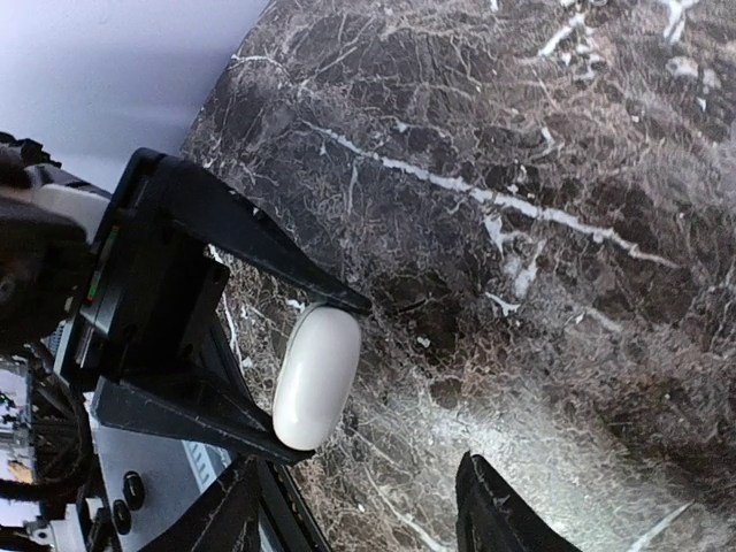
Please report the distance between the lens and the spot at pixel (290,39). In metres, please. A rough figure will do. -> 0.36
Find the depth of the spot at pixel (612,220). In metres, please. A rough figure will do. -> 0.14
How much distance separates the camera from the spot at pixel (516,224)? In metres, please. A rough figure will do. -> 0.18
